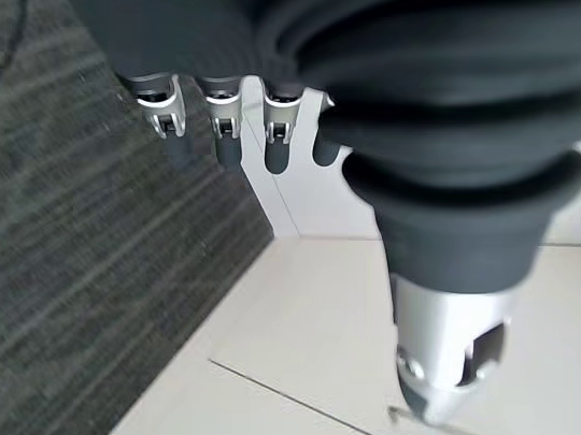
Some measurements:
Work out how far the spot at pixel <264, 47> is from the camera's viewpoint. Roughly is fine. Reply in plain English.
It's roughly 67 millimeters from the lens.
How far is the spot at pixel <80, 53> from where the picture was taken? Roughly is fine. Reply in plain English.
I'd say 597 millimeters.
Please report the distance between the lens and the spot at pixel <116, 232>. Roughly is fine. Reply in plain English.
Close to 631 millimeters.
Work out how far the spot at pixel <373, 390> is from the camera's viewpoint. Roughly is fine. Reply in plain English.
Estimated at 472 millimeters.
